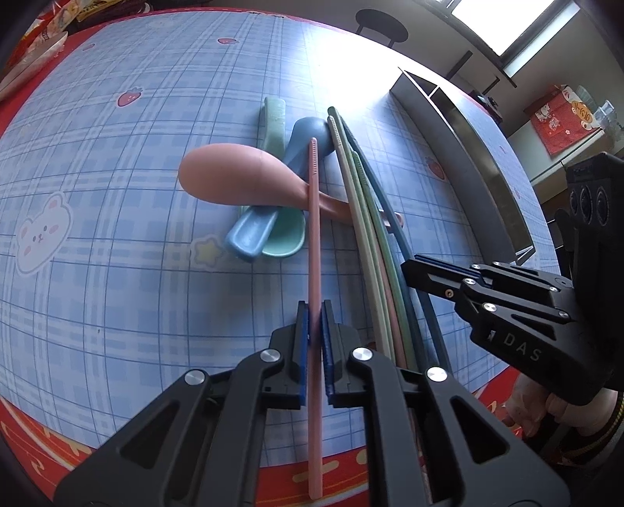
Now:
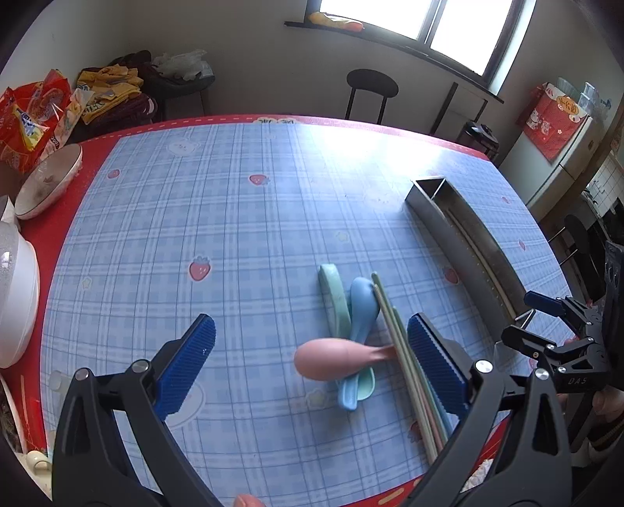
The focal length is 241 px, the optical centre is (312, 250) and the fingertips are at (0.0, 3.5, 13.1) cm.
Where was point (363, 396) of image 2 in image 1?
[281, 251]
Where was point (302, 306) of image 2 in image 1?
[227, 132]
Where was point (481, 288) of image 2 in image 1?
[477, 191]
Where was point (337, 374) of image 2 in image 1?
[238, 193]
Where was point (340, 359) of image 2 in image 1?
[246, 170]
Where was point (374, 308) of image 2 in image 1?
[322, 138]
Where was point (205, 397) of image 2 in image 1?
[70, 229]
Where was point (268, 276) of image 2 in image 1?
[199, 102]
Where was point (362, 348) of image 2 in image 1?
[289, 173]
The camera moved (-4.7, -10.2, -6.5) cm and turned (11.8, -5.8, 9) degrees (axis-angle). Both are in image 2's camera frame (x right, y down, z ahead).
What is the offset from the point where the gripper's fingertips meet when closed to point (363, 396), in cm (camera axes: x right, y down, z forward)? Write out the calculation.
In image 1: (281, 251)
Lens distortion: too large to triangulate
Depth by eye ≈ 18.0 cm
Right of the camera ≈ 4.5 cm
Down from the camera ≈ 12.8 cm
Offset = (right, down, depth) − fingertips = (4.5, 12.8, 18.0) − (0.0, 3.5, 13.1) = (4.5, 9.3, 4.9) cm
Between the fingers? no
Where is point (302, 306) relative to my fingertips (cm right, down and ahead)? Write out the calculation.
In image 1: (227, 132)
Lens distortion: too large to triangulate
Depth by eye ≈ 24.2 cm
Right of the camera = (x − centre x) × depth ÷ focal length = (302 − 312) × 24.2 ÷ 241 = -1.0 cm
Down from the camera = (y − centre y) × depth ÷ focal length = (306 − 250) × 24.2 ÷ 241 = 5.6 cm
Offset = (right, down, depth) − fingertips = (-1.0, 5.6, 24.2) − (0.0, 3.5, 13.1) = (-1.0, 2.1, 11.1) cm
Between the fingers? no
